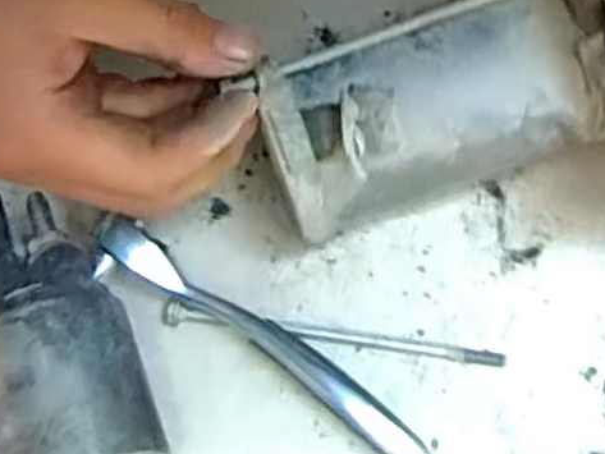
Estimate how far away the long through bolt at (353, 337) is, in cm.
32.3
